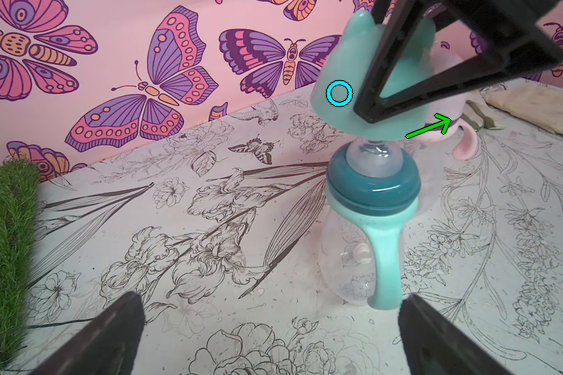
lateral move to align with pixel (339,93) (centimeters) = right: 4.0
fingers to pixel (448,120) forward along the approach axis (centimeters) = 17.2
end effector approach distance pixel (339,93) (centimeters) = 9.5
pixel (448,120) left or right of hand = right
